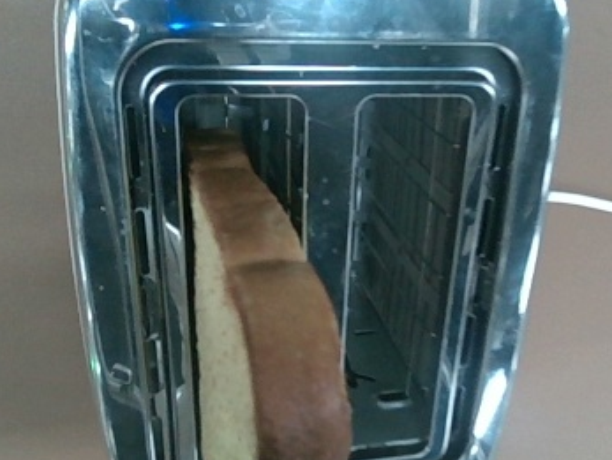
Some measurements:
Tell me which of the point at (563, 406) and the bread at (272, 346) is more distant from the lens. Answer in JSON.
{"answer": "point at (563, 406)"}
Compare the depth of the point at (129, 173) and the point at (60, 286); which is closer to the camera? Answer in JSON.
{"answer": "point at (129, 173)"}
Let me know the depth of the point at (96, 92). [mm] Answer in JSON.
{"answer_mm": 188}
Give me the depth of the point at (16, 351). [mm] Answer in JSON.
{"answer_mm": 411}
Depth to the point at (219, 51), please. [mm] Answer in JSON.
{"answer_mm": 188}
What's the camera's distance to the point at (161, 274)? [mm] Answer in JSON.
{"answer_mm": 214}
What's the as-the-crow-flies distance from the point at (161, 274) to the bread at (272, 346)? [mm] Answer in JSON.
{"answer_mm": 89}
